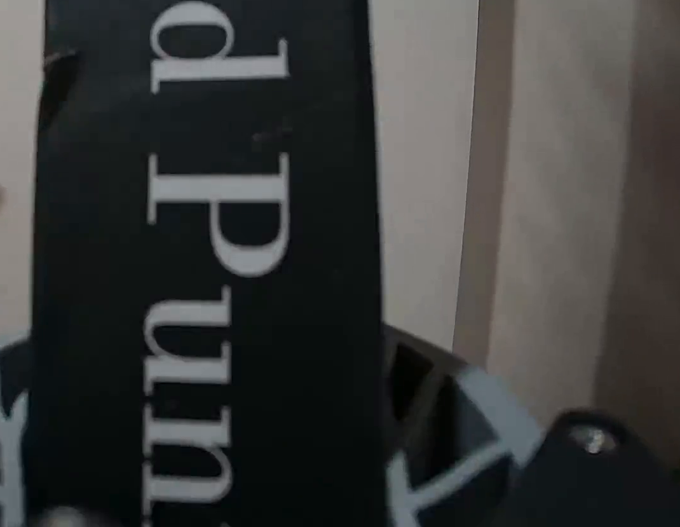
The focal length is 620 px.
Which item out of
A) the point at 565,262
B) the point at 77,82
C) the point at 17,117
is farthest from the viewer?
the point at 565,262

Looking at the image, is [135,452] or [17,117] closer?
[135,452]

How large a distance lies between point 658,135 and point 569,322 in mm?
531

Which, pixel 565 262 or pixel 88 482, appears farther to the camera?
pixel 565 262

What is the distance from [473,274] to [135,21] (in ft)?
5.39

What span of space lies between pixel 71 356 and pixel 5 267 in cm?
170.2

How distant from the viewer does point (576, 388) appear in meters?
1.79

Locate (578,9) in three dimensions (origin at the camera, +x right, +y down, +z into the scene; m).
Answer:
(0.610, -0.611, 1.520)

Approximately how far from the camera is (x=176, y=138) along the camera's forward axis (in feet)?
0.24

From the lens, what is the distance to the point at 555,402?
5.893 ft

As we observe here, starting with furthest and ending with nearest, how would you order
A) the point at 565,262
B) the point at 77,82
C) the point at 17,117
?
1. the point at 565,262
2. the point at 17,117
3. the point at 77,82

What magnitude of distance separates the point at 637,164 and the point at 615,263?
261 millimetres

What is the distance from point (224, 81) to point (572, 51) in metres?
1.67

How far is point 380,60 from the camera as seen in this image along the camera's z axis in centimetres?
131.7

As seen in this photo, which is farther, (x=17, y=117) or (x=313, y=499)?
(x=17, y=117)

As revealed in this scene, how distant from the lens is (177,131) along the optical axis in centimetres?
7.4

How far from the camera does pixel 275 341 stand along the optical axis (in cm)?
7.5

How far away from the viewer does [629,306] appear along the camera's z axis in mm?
1744

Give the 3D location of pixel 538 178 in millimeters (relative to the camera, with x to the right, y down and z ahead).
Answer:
(507, -205, 1624)

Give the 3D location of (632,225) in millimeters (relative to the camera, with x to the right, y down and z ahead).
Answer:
(762, -87, 1683)

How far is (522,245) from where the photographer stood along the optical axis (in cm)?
166.6

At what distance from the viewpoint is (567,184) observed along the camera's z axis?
1.64 meters

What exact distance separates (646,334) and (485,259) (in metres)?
0.50
